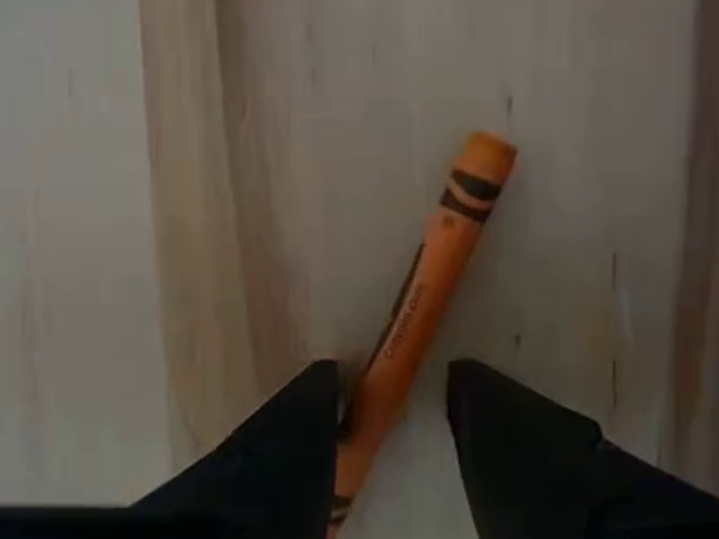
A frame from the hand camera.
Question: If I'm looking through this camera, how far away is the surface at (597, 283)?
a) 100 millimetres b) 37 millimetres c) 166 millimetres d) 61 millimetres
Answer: a

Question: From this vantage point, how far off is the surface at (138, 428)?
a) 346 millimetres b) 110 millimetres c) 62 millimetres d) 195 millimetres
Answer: b

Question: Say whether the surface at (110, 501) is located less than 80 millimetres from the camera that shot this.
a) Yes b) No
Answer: b

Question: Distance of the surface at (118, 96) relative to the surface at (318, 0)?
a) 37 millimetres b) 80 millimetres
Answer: a

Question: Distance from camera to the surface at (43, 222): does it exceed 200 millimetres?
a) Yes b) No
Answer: b

